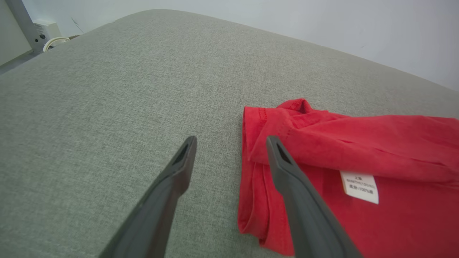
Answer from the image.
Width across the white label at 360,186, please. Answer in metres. ~0.017 metres
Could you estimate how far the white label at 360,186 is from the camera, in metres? ~0.115 metres
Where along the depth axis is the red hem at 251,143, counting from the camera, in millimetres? ~132 millimetres
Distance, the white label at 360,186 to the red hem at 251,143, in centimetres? ~7.9 centimetres
